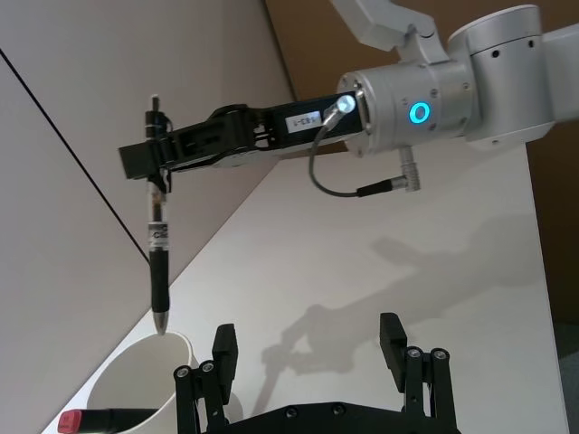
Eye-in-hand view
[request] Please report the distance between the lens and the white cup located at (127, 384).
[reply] I'd say 30.2 cm.
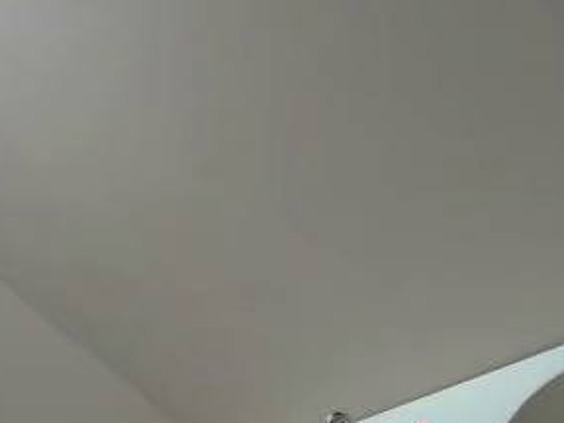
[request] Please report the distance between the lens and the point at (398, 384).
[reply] I'd say 77.8 cm.
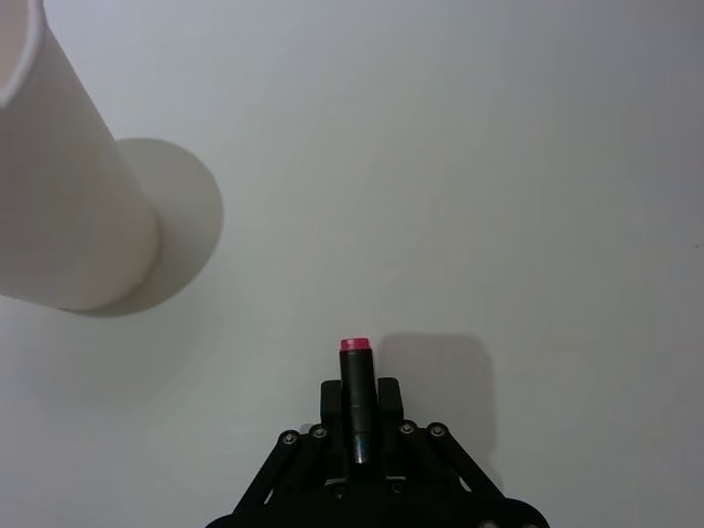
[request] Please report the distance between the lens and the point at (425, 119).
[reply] I'd say 24.2 cm.
